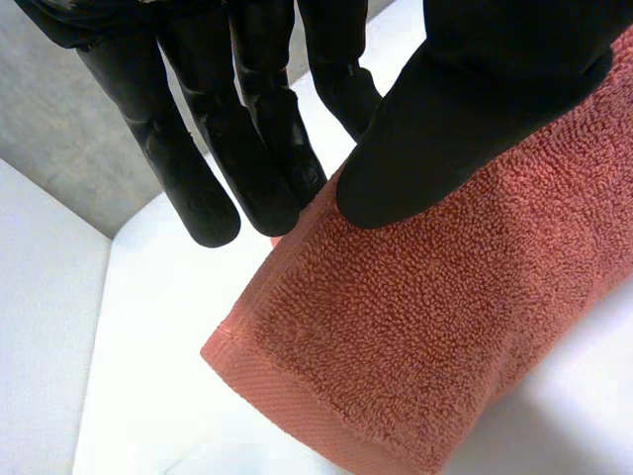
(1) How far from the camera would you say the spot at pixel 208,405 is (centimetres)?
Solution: Estimated at 31.1 centimetres.
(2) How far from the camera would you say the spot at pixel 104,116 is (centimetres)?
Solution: Estimated at 63.1 centimetres.
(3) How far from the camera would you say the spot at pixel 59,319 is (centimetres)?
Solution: Estimated at 47.1 centimetres.
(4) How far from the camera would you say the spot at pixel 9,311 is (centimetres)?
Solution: Estimated at 42.0 centimetres.
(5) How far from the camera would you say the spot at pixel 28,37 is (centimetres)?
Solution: Estimated at 55.1 centimetres.
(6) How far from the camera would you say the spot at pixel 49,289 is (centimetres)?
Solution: Estimated at 49.3 centimetres.
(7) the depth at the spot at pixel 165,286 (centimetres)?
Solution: I'd estimate 47.8 centimetres.
